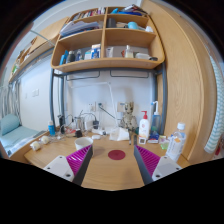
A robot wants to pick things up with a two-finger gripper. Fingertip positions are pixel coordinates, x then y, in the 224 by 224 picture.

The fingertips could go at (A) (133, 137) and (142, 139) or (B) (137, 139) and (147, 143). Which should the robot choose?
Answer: B

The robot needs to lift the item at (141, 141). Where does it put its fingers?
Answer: [[137, 141], [146, 143]]

